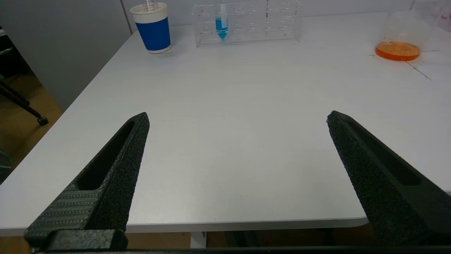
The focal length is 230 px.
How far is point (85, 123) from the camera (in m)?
0.35
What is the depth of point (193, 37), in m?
0.57
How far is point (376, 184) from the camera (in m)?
0.08
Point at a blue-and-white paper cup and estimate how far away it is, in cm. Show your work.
Position in the image: (150, 19)
Opposite edges: (138, 30), (168, 26)
Span in the image = √((168 − 138)² + (30 − 26)²) = 30 px
Actual span ≈ 6.3 cm
Depth = focal length × actual span / span in the image = 230 × 6.3 / 30 = 48.3 cm
